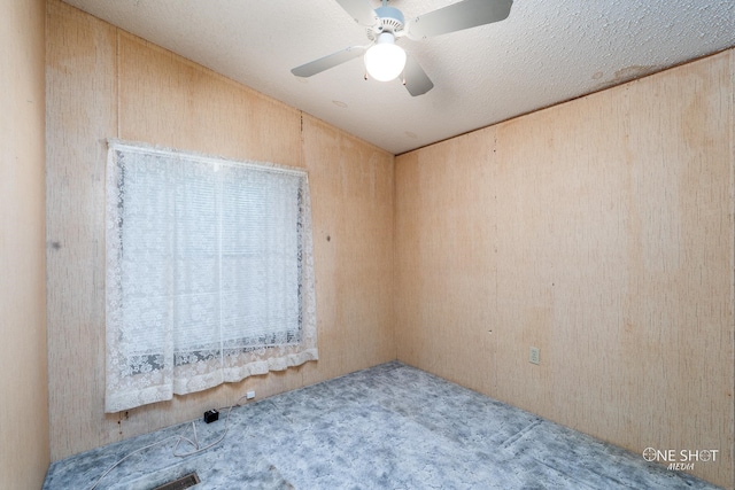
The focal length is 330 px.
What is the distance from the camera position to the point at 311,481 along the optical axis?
1.76 m

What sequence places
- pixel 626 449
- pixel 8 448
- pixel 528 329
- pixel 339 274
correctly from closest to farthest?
pixel 8 448 → pixel 626 449 → pixel 528 329 → pixel 339 274

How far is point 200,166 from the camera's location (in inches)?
94.6

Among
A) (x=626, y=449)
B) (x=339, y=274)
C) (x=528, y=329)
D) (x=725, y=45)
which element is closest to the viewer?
(x=725, y=45)

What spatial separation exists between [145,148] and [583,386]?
332 cm

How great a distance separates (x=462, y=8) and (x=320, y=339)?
2669 mm

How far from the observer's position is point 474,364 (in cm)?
289

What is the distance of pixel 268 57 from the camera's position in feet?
7.43

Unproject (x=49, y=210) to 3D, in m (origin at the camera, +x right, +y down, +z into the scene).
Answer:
(-1.85, -0.20, 1.92)

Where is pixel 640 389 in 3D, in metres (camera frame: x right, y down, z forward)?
(1.63, 0.87, 1.98)

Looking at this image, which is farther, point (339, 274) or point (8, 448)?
point (339, 274)

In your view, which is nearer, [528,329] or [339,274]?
[528,329]

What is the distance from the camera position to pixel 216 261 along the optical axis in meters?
2.46

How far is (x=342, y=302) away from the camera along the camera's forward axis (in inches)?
128

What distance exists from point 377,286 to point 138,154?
2.36 m

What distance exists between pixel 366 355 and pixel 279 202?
1805 mm

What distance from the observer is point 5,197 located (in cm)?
124

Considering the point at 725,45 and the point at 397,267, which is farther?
the point at 397,267

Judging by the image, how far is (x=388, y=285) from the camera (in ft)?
12.0

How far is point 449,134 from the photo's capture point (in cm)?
304

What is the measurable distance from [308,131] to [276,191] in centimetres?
70

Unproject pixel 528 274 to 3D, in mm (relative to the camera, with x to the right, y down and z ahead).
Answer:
(1229, 227, 2520)

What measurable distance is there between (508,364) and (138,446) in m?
2.64
